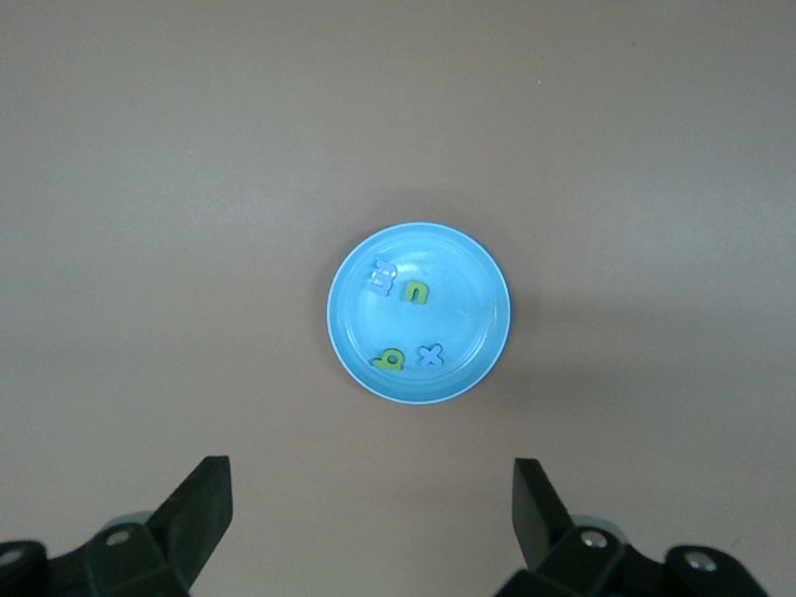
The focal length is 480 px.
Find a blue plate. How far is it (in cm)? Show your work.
Pixel: (418, 310)
Opposite edges: (327, 313), (509, 313)
Apparent size = 509 - 327 = 182 px
Actual size ≈ 19.9 cm
Depth = focal length × actual size / apparent size = 480 × 19.9 / 182 = 52.5 cm
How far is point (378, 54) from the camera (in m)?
0.519
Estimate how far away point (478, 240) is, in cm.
54.3
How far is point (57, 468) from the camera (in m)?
0.561
